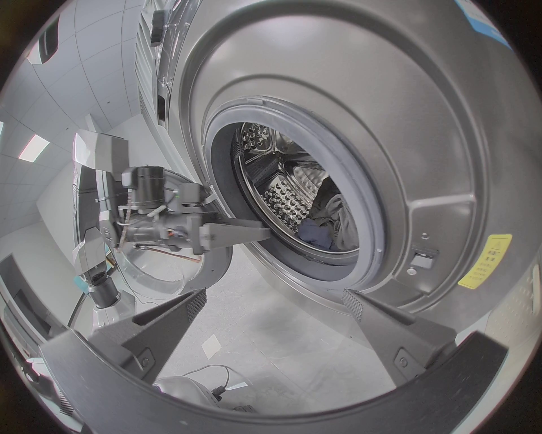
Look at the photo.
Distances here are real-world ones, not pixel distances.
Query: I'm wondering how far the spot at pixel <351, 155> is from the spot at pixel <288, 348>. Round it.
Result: ~59cm
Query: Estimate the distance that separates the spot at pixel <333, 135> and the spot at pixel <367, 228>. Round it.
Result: ~7cm
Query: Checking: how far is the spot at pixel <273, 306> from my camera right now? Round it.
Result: ~57cm
